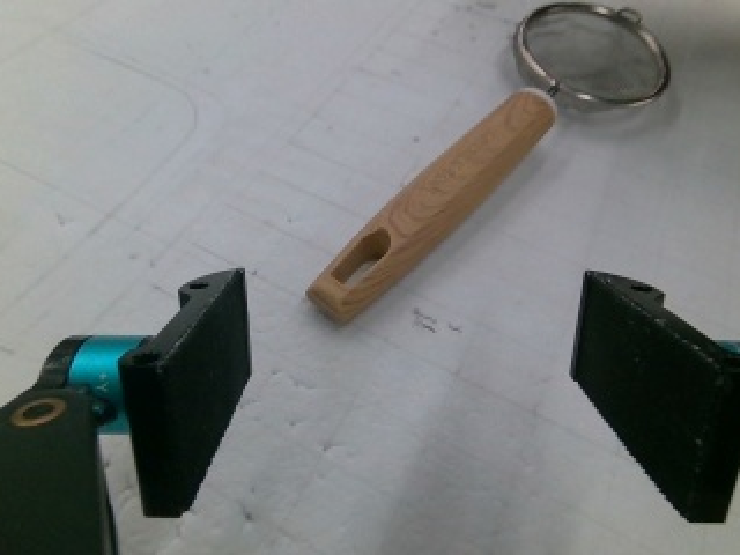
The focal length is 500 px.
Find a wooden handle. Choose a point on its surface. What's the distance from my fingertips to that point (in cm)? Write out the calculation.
Where the fingertips would meet: at (406, 310), depth ≈ 11.4 cm
Wooden handle: at (463, 176), depth ≈ 16.9 cm
Forward = object depth - fingertip depth = 16.9 - 11.4 = 5.5 cm
Right of the fingertips ≈ 2.4 cm
Down from the fingertips ≈ -4.1 cm
Straight-line distance = √(forward² + right² + down²) = √(5.5² + 2.4² + (-4.1)²) = 7.3 cm
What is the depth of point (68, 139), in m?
0.191
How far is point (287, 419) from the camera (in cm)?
13.7
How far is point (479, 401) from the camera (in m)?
0.144
